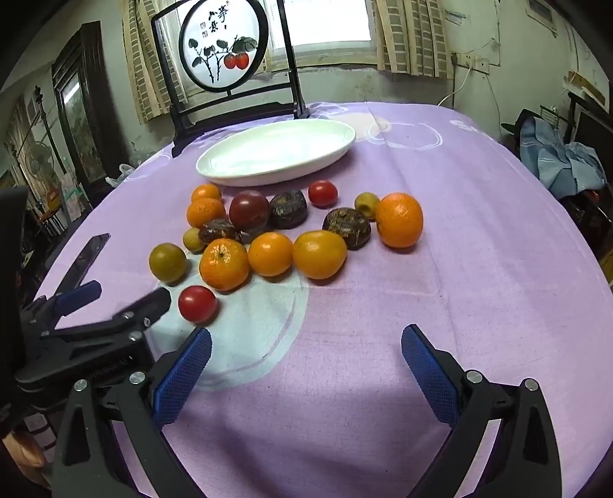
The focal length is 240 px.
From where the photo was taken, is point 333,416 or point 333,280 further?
point 333,280

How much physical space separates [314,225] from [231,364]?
0.15 metres

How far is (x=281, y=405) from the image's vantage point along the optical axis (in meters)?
0.12

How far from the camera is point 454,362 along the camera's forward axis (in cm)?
7.3

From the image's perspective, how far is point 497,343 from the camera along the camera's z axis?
0.12 meters

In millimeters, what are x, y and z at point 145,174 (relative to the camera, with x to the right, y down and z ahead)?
(-401, -215, 454)

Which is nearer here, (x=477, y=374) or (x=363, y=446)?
(x=477, y=374)

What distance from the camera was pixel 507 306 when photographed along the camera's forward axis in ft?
0.44

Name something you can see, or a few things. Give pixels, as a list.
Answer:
- round painted screen (219, 46)

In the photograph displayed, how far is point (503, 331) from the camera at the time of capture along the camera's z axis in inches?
4.81

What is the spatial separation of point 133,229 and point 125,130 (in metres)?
1.54

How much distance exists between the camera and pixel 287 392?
5.07 inches

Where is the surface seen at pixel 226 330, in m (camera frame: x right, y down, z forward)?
(-0.060, 0.052, 0.164)

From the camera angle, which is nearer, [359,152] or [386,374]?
[386,374]

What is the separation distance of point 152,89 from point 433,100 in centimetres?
139.8

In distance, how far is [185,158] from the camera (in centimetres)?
46.4

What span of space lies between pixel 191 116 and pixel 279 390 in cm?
146.7

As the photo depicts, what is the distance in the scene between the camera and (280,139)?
0.41 m
